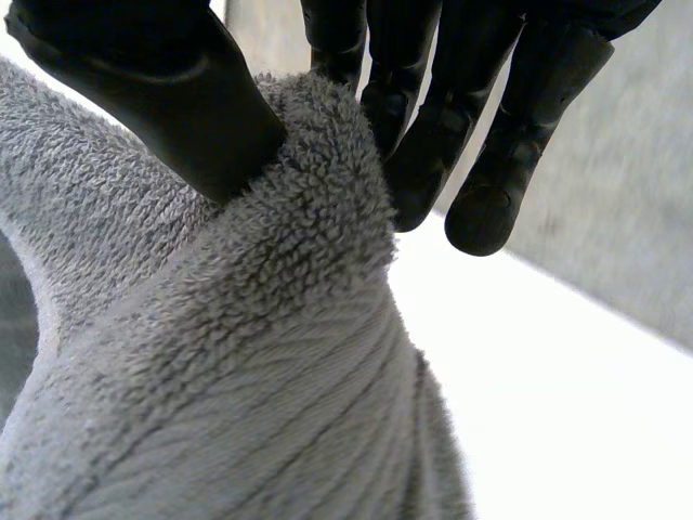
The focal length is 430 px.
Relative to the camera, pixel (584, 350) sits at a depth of 524 millimeters.
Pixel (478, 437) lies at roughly 390 millimeters from the camera.
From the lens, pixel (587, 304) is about 615 millimeters away.
